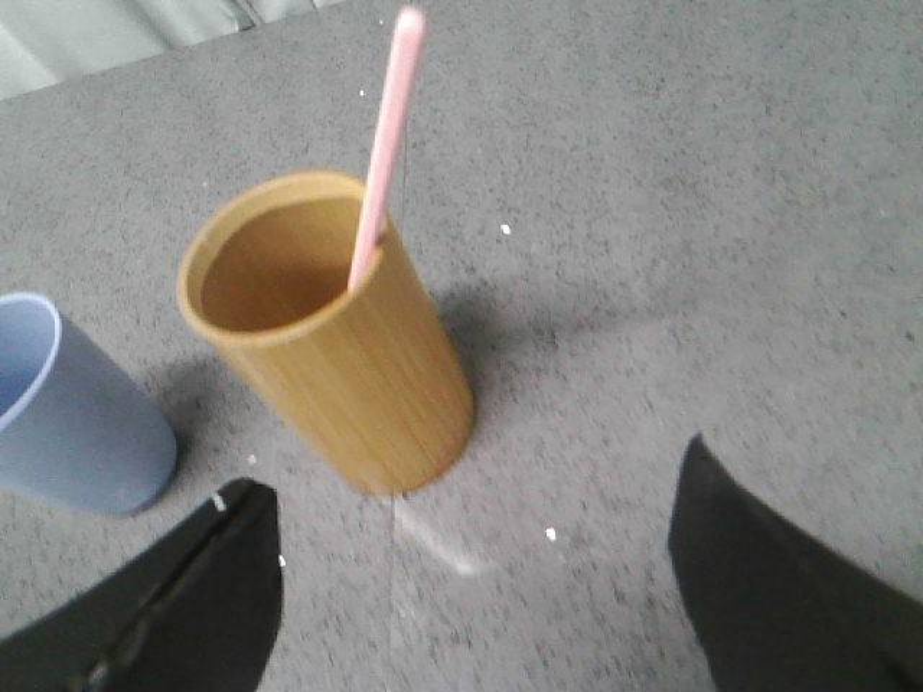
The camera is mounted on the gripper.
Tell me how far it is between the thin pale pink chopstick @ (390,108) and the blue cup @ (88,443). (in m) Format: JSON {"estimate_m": 0.219}
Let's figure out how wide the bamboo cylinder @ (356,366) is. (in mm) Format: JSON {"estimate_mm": 75}
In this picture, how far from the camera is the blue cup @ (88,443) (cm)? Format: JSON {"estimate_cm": 31.9}
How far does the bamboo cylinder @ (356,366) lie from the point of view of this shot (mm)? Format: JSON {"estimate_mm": 258}
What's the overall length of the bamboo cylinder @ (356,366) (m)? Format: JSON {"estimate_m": 0.150}
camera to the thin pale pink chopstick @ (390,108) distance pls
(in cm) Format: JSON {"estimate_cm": 19.9}
